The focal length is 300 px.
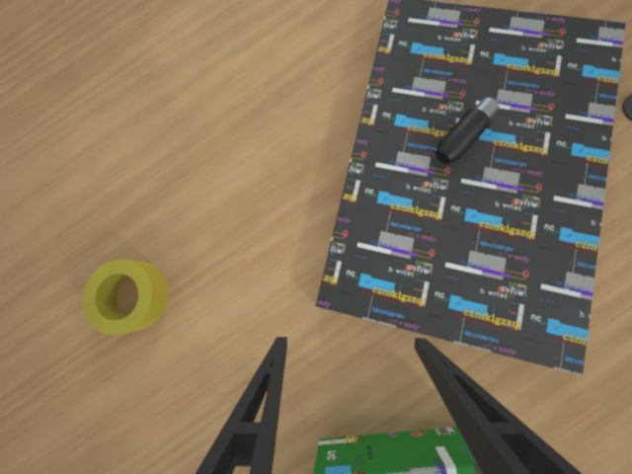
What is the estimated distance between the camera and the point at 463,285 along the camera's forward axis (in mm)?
185

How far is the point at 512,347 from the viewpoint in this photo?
0.18m

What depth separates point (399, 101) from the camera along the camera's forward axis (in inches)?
8.20

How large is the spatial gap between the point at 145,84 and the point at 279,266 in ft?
0.64

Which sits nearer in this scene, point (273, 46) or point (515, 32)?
point (515, 32)

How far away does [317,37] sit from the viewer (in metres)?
0.24

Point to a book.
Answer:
(489, 208)

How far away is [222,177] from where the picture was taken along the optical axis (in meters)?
0.23

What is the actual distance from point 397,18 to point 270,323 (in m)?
0.24

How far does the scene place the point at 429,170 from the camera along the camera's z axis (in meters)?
0.20

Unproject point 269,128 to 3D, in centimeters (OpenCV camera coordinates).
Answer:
(-3.7, -8.5, 23.2)

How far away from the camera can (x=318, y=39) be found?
0.24m

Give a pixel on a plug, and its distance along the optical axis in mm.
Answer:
[466, 130], 183 mm

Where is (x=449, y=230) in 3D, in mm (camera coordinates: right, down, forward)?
(87, -4, 191)

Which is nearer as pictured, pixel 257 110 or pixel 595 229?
pixel 595 229

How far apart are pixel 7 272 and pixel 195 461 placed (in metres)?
0.21

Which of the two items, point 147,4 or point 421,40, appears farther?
point 147,4

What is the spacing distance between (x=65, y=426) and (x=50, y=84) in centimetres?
28.0

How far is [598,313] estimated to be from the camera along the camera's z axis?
0.618 feet
